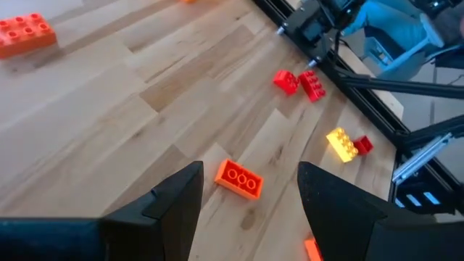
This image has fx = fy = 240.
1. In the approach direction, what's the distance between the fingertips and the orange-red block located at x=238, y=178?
Roughly 0.189 m.
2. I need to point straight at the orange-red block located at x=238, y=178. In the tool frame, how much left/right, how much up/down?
Left by 0.004 m, down by 0.116 m.
